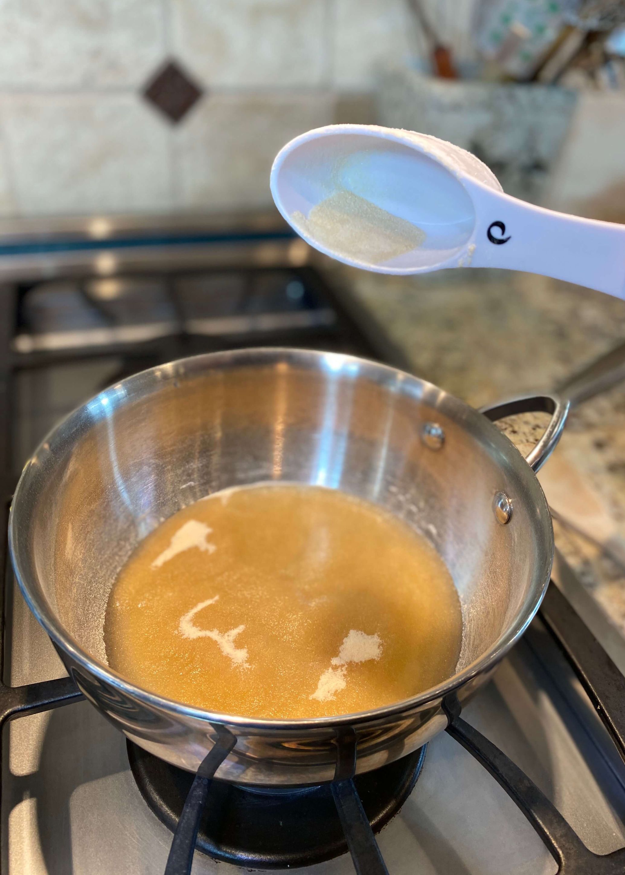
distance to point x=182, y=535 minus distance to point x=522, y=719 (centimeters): 5.4
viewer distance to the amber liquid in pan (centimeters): 35.1
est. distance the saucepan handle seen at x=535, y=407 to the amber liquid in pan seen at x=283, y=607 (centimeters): 12.2
